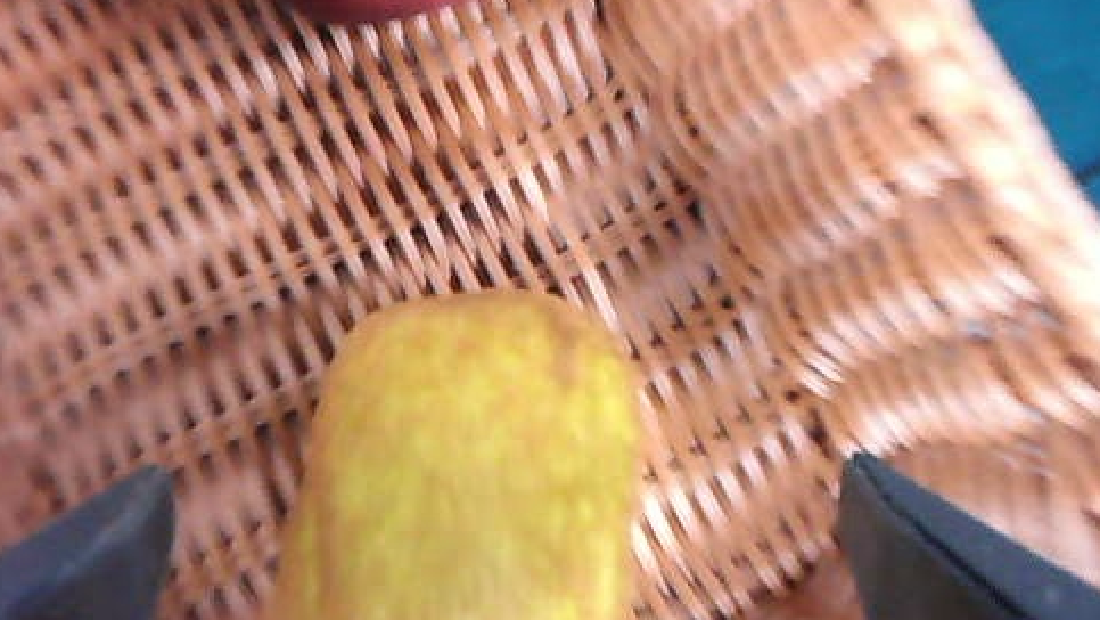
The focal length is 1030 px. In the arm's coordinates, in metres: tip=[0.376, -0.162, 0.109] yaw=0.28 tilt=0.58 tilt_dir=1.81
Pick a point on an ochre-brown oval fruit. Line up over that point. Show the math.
Ochre-brown oval fruit: at (461, 525)
Where the gripper would land: (517, 487)
Offset right in the image ≈ -0.007 m
Offset up in the image ≈ -0.004 m
Image right, in the arm's axes = (cos(yaw), sin(yaw)) = (cos(0.28), sin(0.28)) = (0.961, 0.276)
Image up, in the arm's axes = (-sin(yaw), cos(yaw)) = (-0.276, 0.961)
Move = offset right * image right + offset up * image up = -0.007 * (0.961, 0.276) + (-0.004) * (-0.276, 0.961) = (-0.006, -0.006) m
Goal = tip + move = (0.376, -0.162) + (-0.006, -0.006) = (0.370, -0.168) m
Length of the move = sqrt((-0.006)^2 + (-0.006)^2) = 0.008 m
Lined up before the move (within 0.02 m)? 0.008 < 0.02, so yes
